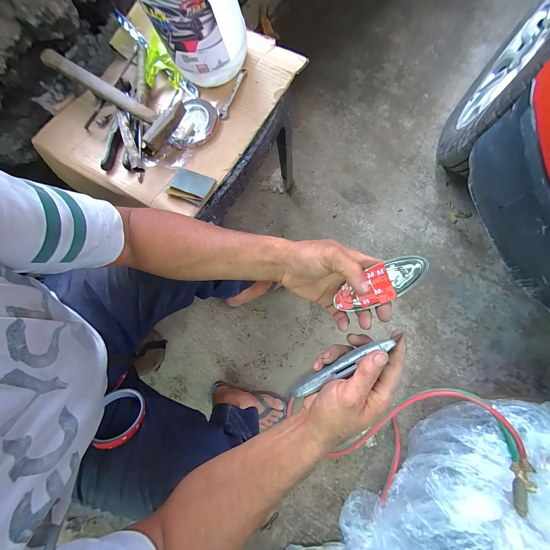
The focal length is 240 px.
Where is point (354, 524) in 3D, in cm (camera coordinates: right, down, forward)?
(23.6, 74.4, 70.2)

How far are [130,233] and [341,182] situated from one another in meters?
0.821

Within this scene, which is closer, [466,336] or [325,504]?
[325,504]

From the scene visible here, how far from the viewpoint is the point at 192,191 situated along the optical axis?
0.404 meters

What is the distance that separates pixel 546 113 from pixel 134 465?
3.004ft

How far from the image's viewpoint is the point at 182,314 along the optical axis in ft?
2.804

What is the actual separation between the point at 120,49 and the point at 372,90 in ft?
3.101

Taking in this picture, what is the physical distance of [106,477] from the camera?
1.158ft

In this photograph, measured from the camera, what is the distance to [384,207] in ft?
2.966

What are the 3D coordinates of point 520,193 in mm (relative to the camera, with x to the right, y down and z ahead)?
(499, -166, 479)

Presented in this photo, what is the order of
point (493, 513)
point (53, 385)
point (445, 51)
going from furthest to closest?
point (445, 51) > point (493, 513) > point (53, 385)

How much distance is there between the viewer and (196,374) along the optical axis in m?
0.803

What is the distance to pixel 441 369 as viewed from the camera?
2.617ft

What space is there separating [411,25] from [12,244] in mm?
1573

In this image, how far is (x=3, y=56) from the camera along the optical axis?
54.6 cm

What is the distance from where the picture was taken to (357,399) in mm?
233

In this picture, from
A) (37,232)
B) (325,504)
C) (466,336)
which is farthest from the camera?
(466,336)

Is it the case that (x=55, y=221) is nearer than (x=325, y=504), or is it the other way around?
(x=55, y=221)

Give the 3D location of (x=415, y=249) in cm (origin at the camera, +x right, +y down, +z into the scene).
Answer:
(51.8, -9.5, 87.0)

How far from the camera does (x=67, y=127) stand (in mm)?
476

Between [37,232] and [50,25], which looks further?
[50,25]

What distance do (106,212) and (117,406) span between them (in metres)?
0.357

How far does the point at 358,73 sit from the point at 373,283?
1.166m
